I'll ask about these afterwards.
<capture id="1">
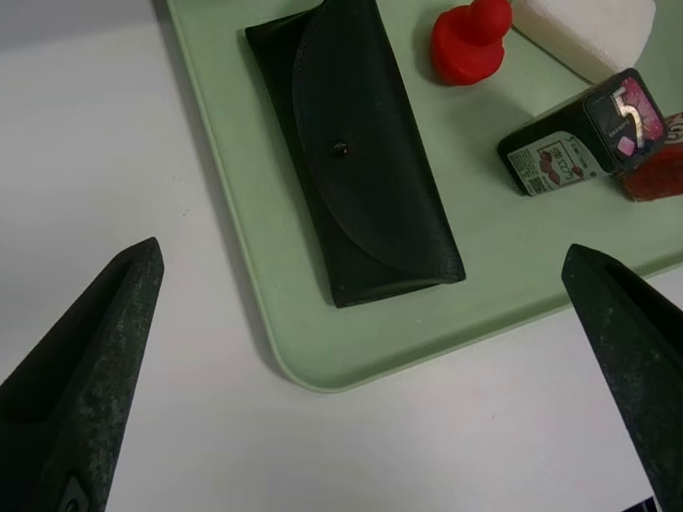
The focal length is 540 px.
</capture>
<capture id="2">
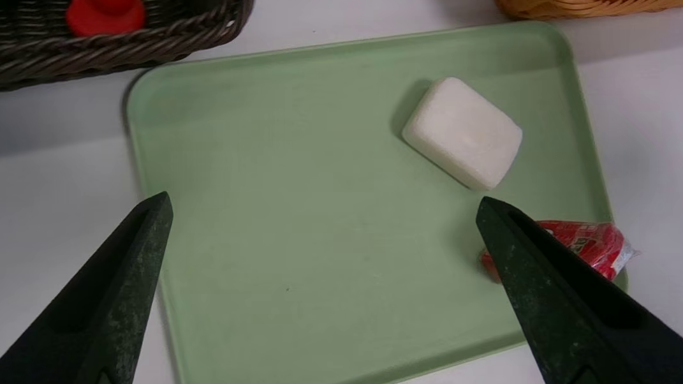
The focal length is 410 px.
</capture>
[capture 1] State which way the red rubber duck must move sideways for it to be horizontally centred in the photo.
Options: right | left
left
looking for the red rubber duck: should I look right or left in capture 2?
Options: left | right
left
